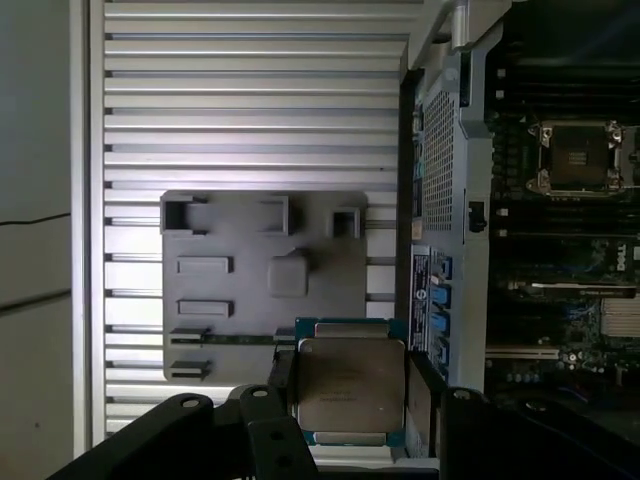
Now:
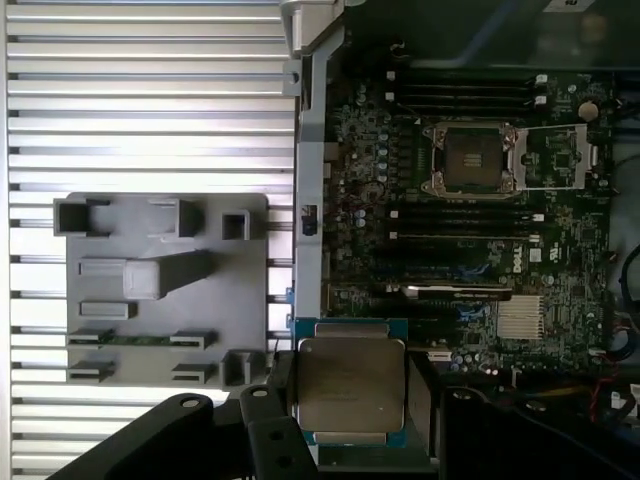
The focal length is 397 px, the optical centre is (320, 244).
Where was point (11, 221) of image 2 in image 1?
[105, 219]
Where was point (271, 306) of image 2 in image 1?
[369, 305]
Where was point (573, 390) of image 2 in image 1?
out of view
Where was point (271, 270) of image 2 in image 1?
[369, 268]
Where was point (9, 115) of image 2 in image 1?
[105, 113]
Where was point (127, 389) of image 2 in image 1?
[221, 389]
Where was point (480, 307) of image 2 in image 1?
[587, 305]
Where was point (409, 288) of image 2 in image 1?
[533, 285]
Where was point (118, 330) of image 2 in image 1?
[214, 329]
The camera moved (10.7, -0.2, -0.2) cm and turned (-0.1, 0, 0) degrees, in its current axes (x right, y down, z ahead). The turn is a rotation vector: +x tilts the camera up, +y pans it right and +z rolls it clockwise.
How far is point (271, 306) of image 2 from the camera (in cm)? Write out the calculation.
Match in image 1: (369, 305)
Lens distortion: small
With the camera's turn undone = (369, 305) rotated by (0.1, 0, 0) degrees = (369, 304)
Parallax in x = 369 - 271 = 98 px
Pixels from centre = 369 - 320 = 49 px
Depth = (focal length * move right - pixels from centre * move ahead) / parallax = (397 * 10.7 - 49 * (-0.2)) / 98 = (4247.9 - (-9.8)) / 98 = 4257.7 / 98 = 43.4 cm
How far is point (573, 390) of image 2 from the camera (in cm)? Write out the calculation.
Match in image 1: out of view, so can't triangulate
Depth ≈ 35.6 cm
